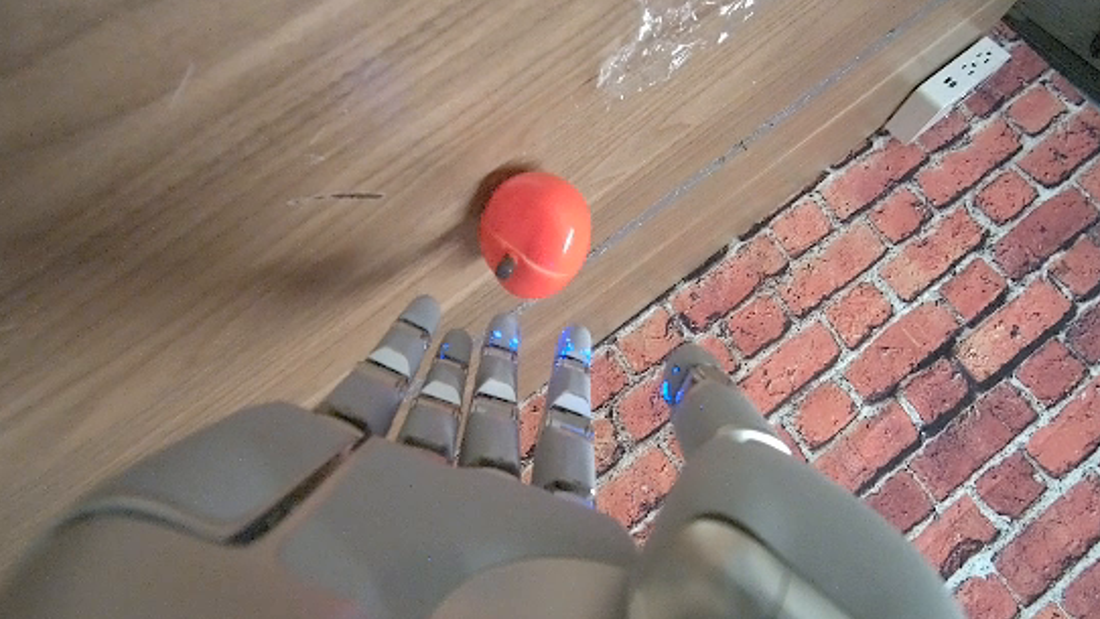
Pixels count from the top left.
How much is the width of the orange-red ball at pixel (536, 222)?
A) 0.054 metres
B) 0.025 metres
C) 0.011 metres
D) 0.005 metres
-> A) 0.054 metres
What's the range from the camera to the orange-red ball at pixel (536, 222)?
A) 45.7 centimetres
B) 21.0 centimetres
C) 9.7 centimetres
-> B) 21.0 centimetres
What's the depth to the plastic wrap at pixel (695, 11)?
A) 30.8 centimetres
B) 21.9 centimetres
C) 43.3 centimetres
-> B) 21.9 centimetres
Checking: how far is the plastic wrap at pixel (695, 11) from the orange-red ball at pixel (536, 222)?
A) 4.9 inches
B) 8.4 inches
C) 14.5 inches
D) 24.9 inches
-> A) 4.9 inches
